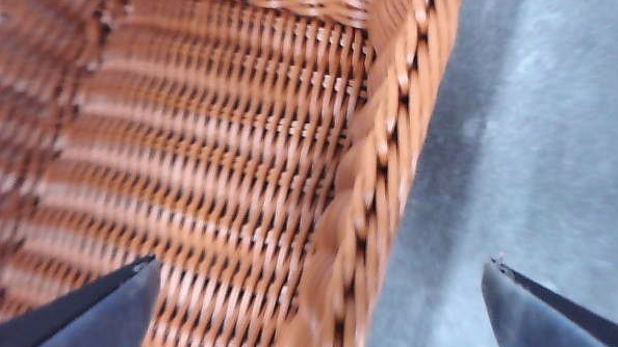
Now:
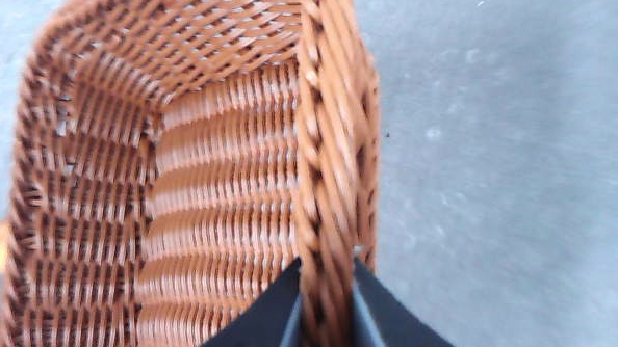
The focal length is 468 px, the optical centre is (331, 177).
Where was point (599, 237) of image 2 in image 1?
out of view
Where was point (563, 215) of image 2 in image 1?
out of view
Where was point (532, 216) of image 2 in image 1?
out of view
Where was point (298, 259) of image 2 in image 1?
moved
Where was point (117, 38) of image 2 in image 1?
out of view
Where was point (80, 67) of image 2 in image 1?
out of view
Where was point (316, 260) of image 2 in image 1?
moved
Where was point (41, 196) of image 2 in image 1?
out of view
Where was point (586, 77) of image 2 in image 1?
out of view
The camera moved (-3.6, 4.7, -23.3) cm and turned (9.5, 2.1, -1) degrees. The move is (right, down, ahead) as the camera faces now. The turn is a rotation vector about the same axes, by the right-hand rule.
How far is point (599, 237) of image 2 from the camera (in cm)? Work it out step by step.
Match in image 1: out of view, so can't triangulate
Depth ~ 36.3 cm
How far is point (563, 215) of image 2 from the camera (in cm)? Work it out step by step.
Match in image 1: out of view, so can't triangulate
Depth ~ 37.2 cm
